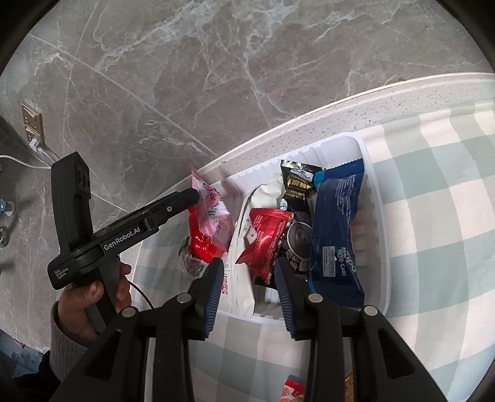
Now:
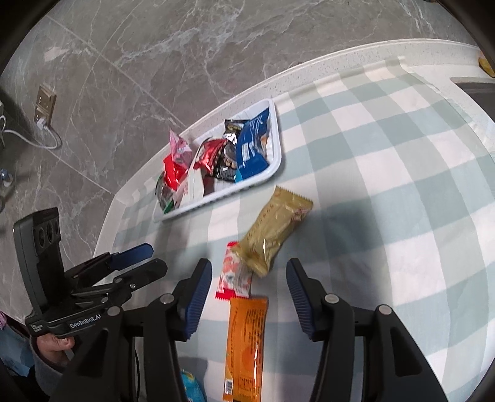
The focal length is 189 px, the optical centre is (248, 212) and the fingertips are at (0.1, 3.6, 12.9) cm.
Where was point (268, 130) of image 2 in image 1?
[361, 205]
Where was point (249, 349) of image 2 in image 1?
out of view
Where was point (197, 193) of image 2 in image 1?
[243, 303]
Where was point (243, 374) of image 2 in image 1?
out of view
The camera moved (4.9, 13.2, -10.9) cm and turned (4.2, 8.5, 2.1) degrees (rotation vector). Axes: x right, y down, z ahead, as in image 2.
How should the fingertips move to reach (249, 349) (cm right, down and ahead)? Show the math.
Same point in image 1: out of view, so can't triangulate
Estimated depth ≈ 14.6 cm
Right of the camera ≈ 0.1 cm
Down from the camera ≈ 13.2 cm
From the fingertips = (right, down, depth) - fingertips = (0.1, 13.2, 14.6) - (0.1, 3.6, 12.9) = (0.0, 9.6, 1.7) cm
If I closed now, would that point be between the fingertips? no
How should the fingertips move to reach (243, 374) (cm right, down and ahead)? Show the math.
Same point in image 1: out of view, so can't triangulate
Estimated depth ≈ 13.5 cm
Right of the camera ≈ -0.4 cm
Down from the camera ≈ 16.0 cm
From the fingertips = (right, down, depth) - fingertips = (-0.4, 16.0, 13.5) - (0.1, 3.6, 12.9) = (-0.5, 12.4, 0.6) cm
If I closed now, would that point be between the fingertips? no
